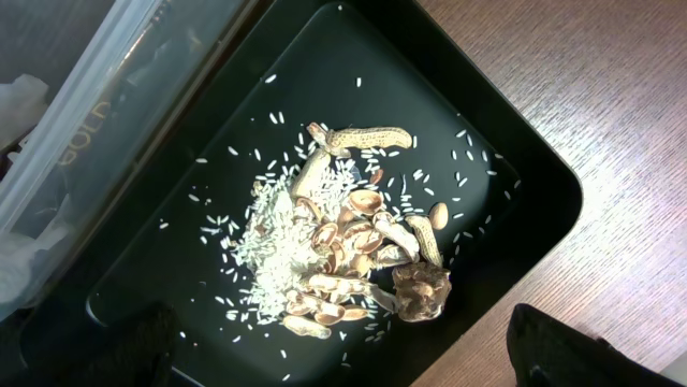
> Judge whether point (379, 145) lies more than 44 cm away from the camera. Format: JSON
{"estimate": false}
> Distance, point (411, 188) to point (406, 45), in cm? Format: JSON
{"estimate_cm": 8.3}
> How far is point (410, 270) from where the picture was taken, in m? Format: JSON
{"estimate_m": 0.217}
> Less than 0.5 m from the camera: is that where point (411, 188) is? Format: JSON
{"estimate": true}
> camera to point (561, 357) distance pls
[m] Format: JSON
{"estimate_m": 0.072}
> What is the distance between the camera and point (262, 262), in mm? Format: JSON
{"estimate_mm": 213}
